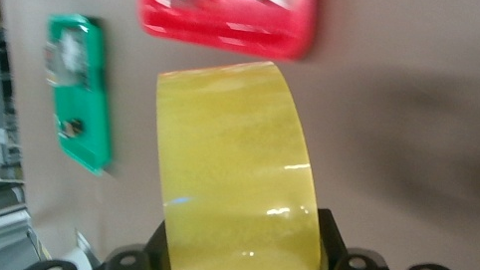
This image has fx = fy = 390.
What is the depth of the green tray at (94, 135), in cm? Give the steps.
Physical size ≈ 33.2 cm
Edge pixels: (72, 14), (83, 165)
Size in pixels = √((83 − 72)² + (165 − 14)²) = 151 px
Depth = focal length × physical size ÷ size in pixels = 390 × 33.2 ÷ 151 = 85.7 cm
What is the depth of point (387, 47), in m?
0.330
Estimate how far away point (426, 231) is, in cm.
32.7
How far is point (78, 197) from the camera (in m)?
1.018
